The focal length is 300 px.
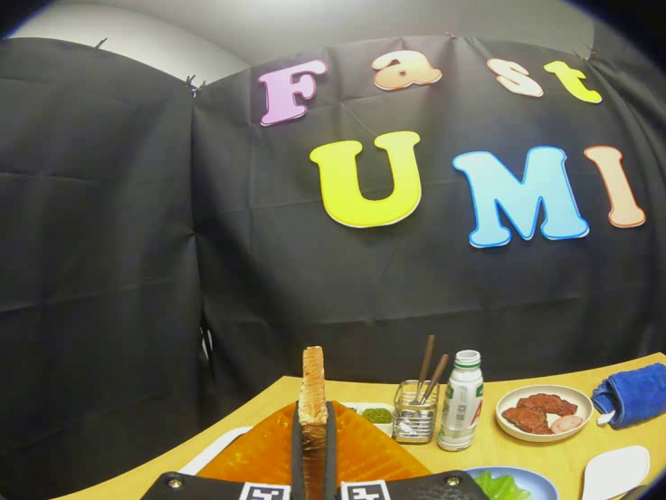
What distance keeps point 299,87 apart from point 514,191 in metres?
0.810

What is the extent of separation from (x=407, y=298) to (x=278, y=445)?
0.698m

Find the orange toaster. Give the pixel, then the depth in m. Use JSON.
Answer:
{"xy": [375, 453], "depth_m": 0.080}

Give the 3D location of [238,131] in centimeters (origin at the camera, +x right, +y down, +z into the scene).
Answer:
(-32.9, -50.3, 96.4)

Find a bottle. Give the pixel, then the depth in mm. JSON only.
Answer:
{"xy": [460, 401], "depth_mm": 345}

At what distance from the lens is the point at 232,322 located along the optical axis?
90.4cm

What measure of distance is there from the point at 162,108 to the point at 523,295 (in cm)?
135.2

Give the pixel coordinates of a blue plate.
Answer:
(542, 493)

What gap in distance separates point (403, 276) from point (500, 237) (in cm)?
29.1

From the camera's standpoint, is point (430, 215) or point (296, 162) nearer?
point (430, 215)

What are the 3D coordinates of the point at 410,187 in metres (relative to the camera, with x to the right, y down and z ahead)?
(0.211, -0.198, 0.781)

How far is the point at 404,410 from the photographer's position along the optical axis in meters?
0.414

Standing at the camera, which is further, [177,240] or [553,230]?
[177,240]

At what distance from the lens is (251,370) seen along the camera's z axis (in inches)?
34.51

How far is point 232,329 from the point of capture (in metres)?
0.903

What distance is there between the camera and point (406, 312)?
29.24 inches

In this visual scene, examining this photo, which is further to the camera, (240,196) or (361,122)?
(240,196)

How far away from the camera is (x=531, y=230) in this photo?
65.6cm

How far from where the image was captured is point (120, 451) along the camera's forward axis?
1.537 feet

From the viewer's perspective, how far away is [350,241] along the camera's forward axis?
809 millimetres
